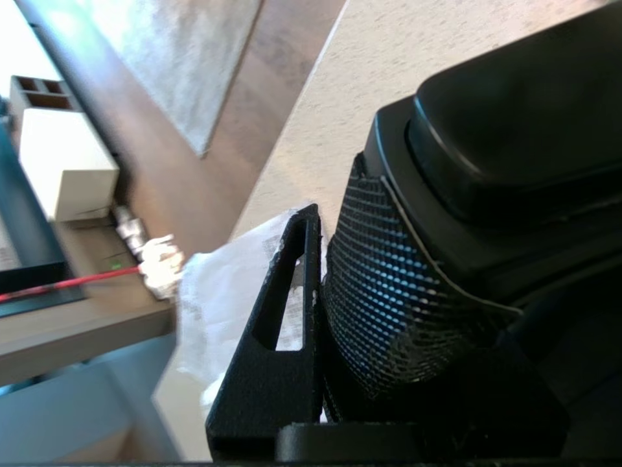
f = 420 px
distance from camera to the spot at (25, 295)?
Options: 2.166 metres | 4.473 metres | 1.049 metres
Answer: 2.166 metres
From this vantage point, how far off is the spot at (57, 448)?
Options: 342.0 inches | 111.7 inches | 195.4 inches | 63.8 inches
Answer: 111.7 inches
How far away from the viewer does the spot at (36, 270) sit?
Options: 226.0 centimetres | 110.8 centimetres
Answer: 226.0 centimetres
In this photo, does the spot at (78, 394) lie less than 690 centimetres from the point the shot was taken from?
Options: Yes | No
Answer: Yes
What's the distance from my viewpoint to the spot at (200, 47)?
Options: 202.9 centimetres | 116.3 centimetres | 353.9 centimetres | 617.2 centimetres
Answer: 202.9 centimetres
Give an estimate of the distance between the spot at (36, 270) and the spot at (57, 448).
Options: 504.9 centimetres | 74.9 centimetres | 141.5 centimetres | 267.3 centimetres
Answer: 141.5 centimetres
